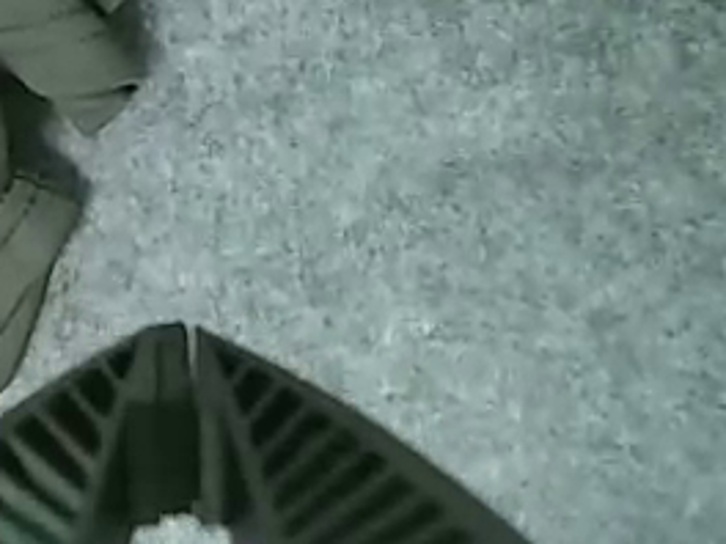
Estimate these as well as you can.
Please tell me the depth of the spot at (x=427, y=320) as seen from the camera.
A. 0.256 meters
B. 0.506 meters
A
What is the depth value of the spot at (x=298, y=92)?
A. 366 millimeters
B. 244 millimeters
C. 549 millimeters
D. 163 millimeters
B
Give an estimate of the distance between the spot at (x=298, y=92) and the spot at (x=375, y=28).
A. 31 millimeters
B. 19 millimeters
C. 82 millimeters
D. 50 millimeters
B
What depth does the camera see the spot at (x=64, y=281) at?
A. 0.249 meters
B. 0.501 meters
A
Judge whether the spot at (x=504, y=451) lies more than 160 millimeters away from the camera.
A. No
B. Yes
B
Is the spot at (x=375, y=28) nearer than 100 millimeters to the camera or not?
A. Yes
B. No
B
